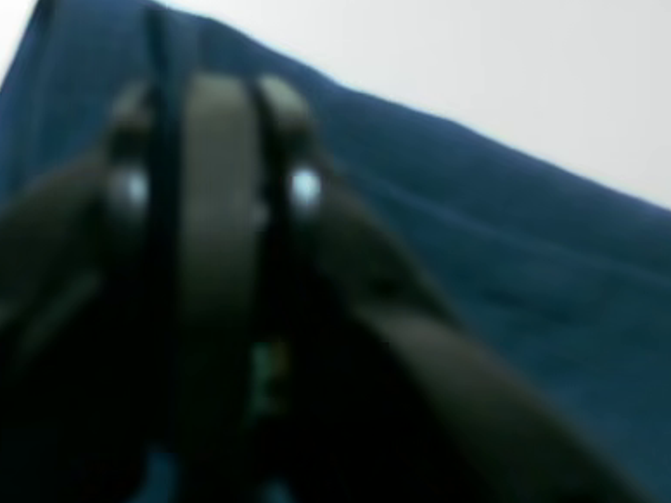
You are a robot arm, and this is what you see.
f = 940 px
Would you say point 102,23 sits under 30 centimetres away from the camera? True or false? true
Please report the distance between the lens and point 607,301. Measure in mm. 155 millimetres
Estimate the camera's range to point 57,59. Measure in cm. 13 centimetres
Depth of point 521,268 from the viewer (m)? 0.15 metres
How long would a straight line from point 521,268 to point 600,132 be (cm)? 3 centimetres
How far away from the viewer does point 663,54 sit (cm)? 17 centimetres
